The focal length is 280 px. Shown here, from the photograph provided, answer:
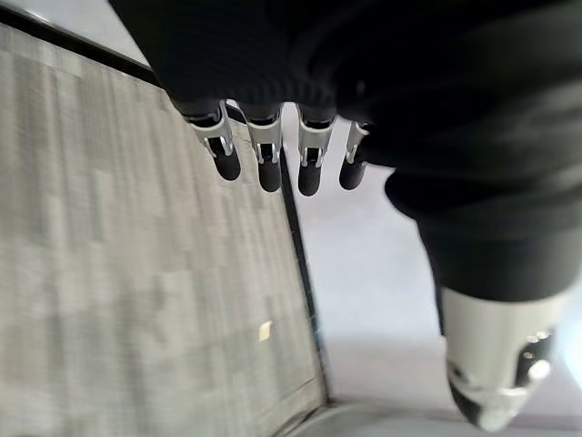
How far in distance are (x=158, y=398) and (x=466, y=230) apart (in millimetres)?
694

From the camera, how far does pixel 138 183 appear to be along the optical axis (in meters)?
0.688

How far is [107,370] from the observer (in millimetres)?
527

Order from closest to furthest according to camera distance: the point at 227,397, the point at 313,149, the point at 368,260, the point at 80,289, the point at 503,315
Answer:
1. the point at 503,315
2. the point at 313,149
3. the point at 80,289
4. the point at 227,397
5. the point at 368,260

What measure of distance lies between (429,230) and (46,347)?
0.627 m

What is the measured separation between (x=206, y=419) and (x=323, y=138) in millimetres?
731

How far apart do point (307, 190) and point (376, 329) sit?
898 millimetres

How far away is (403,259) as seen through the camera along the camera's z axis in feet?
3.013

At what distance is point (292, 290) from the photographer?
104.8 cm

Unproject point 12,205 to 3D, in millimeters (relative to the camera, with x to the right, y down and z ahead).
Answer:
(-492, -52, 487)

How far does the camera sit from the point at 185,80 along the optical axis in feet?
0.250

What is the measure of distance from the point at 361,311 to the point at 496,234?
97.9cm

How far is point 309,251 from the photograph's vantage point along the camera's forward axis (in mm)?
1110

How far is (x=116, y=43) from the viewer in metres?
0.667

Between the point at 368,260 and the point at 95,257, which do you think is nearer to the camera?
the point at 95,257

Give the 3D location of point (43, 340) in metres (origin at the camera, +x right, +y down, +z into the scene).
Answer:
(-0.420, 0.175, 0.468)

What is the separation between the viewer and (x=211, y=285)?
2.524 ft

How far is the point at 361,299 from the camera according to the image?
3.256 ft

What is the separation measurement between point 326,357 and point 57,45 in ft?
3.856

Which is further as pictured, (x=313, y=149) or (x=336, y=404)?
(x=336, y=404)

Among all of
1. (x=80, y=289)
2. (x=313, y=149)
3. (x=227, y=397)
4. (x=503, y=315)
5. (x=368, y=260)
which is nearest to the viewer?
(x=503, y=315)

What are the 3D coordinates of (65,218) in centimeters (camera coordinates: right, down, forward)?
(-44.6, -3.3, 54.8)

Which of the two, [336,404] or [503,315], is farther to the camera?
[336,404]
